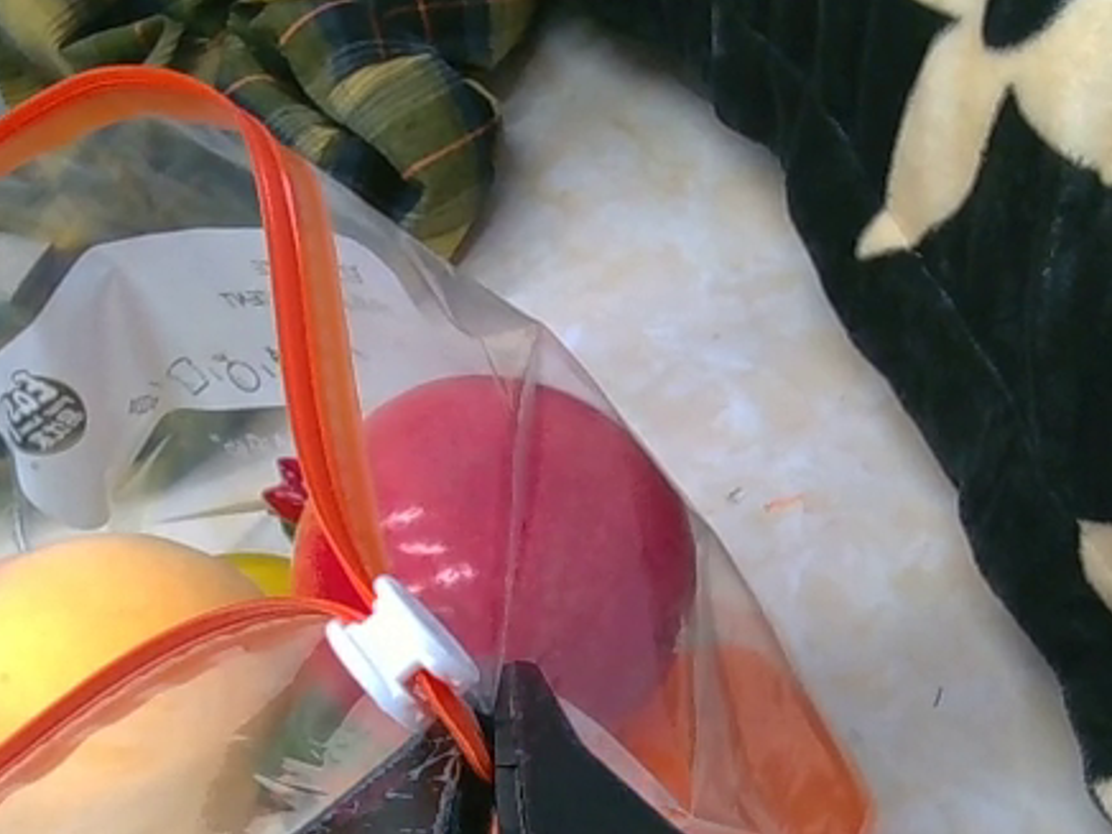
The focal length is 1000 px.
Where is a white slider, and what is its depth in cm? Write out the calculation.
Position in the image: (394, 641)
Opposite edges: (368, 692), (442, 625)
Size in pixels = √((442 - 368)² + (692 - 625)²) = 100 px
Physical size ≈ 1.2 cm
Depth = focal length · physical size / size in pixels = 1000 · 1.2 / 100 = 12.0 cm
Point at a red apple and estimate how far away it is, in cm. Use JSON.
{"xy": [526, 547], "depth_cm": 15.6}
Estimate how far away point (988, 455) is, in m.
0.304
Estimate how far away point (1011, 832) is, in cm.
30.6
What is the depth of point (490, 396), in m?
0.176
